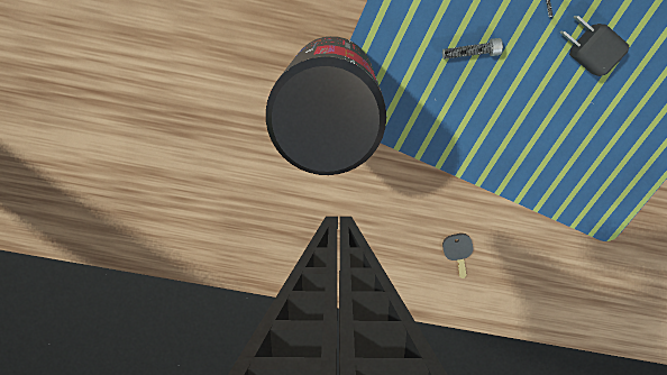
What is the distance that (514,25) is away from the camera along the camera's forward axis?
0.32 m

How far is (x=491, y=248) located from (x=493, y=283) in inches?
1.59

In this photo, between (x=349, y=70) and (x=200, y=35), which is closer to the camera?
(x=349, y=70)

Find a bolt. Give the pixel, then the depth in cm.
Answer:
(475, 49), 32.1 cm

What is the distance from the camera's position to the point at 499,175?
0.37 metres

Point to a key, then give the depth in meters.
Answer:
(458, 249), 0.402 meters

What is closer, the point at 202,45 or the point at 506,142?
the point at 202,45

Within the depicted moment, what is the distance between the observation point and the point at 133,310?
49.84 inches

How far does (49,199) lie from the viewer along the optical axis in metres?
0.39

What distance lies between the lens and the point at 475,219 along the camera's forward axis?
0.39m

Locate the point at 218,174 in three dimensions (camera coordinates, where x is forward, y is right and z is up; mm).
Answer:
(380, -101, 11)

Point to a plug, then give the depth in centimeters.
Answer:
[597,47], 30.9 centimeters

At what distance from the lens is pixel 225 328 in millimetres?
1285

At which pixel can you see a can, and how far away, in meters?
(327, 108), 0.228 meters

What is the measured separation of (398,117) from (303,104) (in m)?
0.14

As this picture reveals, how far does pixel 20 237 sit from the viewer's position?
412mm

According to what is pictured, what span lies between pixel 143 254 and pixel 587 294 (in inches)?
17.13

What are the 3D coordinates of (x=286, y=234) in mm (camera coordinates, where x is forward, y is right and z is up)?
(403, -44, -44)

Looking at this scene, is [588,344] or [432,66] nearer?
[432,66]

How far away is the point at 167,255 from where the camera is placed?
41.6cm

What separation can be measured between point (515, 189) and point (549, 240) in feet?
0.22
